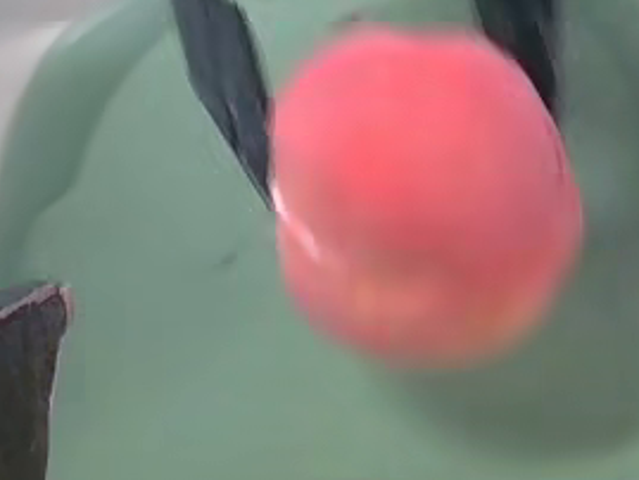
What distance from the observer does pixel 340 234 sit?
16.6cm

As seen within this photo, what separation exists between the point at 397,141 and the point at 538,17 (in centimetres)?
7.9

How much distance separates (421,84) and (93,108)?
0.157 meters

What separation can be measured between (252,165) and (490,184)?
69 mm

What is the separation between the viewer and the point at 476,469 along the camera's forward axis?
0.216m

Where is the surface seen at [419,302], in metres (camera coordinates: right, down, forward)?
(0.018, 0.011, 0.171)

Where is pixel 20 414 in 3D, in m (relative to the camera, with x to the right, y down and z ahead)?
(-0.027, 0.016, 0.084)

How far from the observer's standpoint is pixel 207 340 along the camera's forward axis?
0.793ft

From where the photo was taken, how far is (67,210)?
0.888 feet

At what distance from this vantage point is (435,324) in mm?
173

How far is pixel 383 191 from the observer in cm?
16.2

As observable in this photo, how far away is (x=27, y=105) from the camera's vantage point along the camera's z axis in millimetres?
296

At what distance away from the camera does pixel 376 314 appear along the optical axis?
0.173 m

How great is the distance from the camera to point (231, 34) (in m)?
0.213

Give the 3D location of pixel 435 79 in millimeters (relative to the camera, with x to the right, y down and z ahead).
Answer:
(20, -28, 162)

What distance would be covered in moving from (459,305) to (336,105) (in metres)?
0.042
